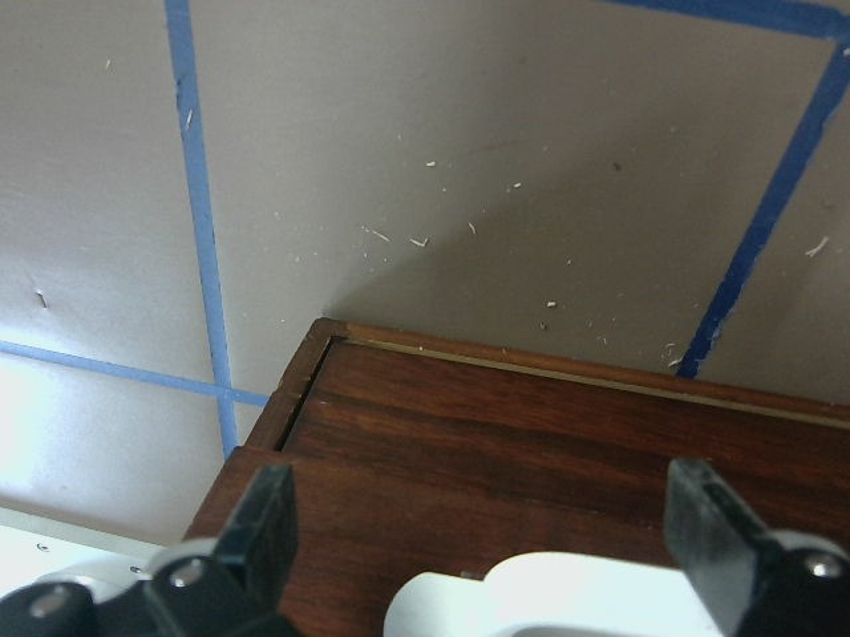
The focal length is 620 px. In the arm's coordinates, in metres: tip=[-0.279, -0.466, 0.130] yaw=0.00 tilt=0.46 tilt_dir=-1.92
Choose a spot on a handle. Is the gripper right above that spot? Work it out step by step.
Handle: at (573, 597)
Going straight down, the gripper lands at: (518, 223)
Error right in the picture: about 0.028 m
Error up in the picture: about -0.051 m
Picture right, in the arm's axes = (cos(yaw), sin(yaw)) = (cos(0.00), sin(0.00)) = (1.000, 0.000)
Picture up, in the arm's axes = (-sin(yaw), cos(yaw)) = (0.000, 1.000)
Move = error right * picture right + error up * picture up = 0.028 * (1.000, 0.000) + (-0.051) * (0.000, 1.000) = (0.028, -0.051) m
New position = tip + move = (-0.279, -0.466) + (0.028, -0.051) = (-0.251, -0.517) m
Distance to move = sqrt(0.028^2 + (-0.051)^2) = 0.058 m
Lined up (within 0.02 m)? 0.058 >= 0.02, so no
